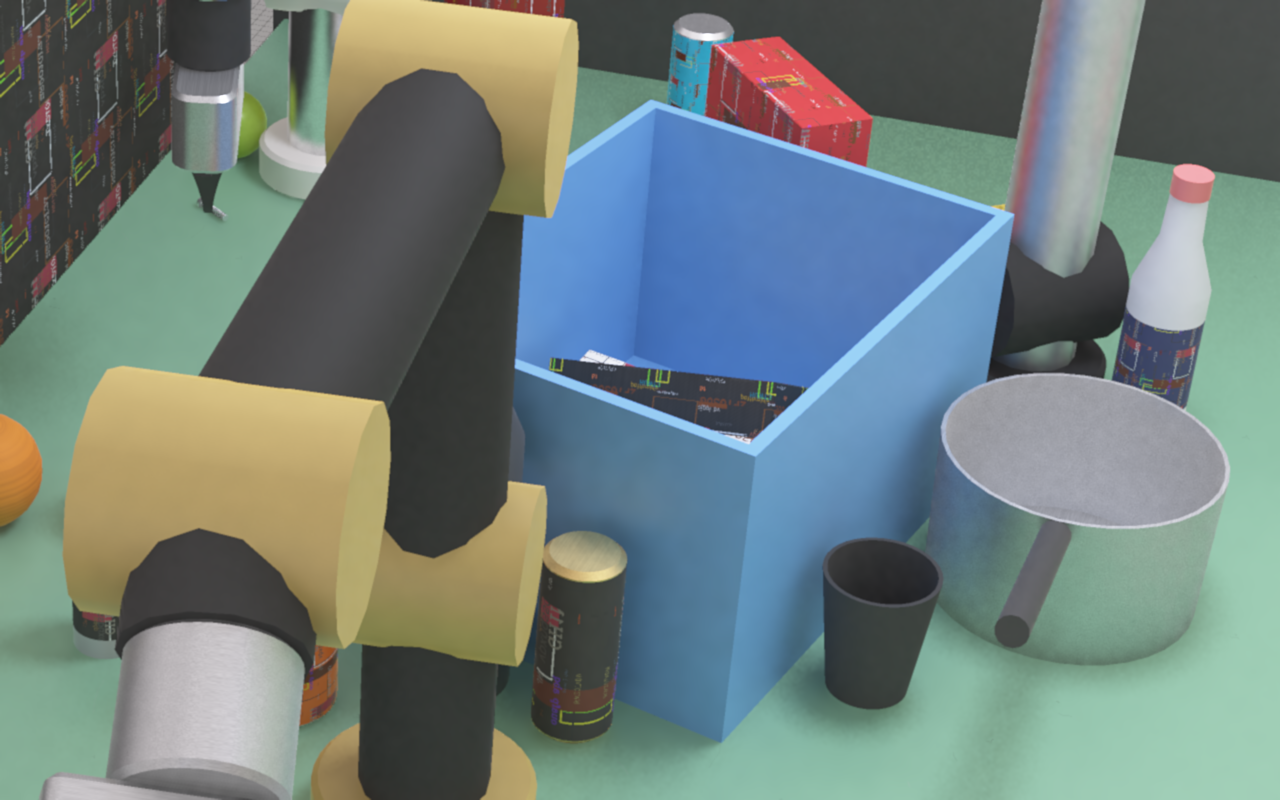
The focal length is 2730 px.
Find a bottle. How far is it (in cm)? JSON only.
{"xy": [1169, 296], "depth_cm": 203.1}
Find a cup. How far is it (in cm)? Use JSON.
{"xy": [876, 618], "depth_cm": 175.5}
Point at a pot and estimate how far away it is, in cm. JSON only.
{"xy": [1080, 478], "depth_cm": 201.2}
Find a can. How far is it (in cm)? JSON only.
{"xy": [578, 636], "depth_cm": 170.1}
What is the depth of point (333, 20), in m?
2.292
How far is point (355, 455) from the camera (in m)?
1.101
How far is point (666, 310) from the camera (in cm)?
213.5
